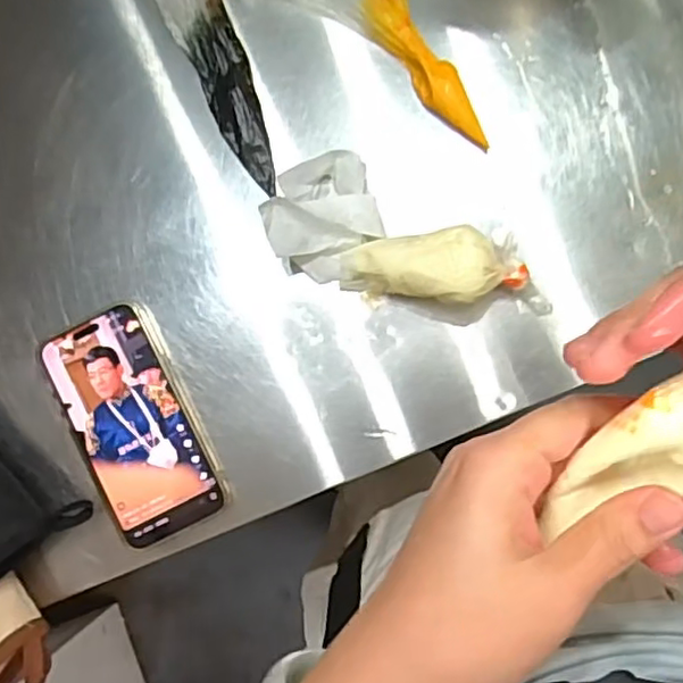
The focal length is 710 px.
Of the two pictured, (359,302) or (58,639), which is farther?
(58,639)

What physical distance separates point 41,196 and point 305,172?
199 mm

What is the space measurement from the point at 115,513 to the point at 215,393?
4.11 inches

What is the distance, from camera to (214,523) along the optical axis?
19.20 inches

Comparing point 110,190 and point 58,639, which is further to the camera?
point 58,639

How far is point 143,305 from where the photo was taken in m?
0.50

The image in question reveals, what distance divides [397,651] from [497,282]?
0.960 ft

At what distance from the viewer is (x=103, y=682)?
1.14 metres

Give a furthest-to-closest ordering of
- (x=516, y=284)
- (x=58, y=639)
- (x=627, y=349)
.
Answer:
(x=58, y=639)
(x=516, y=284)
(x=627, y=349)

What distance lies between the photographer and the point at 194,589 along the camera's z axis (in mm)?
1302

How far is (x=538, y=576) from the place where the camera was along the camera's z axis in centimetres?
21.4

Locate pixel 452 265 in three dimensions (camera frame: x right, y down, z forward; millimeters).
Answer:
(71, -48, 449)

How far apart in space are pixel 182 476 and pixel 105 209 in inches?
7.85

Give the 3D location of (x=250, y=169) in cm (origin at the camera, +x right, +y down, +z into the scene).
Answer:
(-6.4, -12.1, 50.2)

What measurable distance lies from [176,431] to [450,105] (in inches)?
11.50

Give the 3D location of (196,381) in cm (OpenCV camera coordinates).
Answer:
(-10.2, 2.8, 49.6)

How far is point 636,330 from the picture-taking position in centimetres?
20.2

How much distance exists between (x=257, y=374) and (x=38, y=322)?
0.544 feet

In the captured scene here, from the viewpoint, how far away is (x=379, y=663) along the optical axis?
8.55 inches

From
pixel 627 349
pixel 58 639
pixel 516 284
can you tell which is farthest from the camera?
pixel 58 639

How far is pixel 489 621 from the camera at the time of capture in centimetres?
21.1

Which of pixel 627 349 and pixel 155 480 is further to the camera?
pixel 155 480

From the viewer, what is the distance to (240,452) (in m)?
0.49
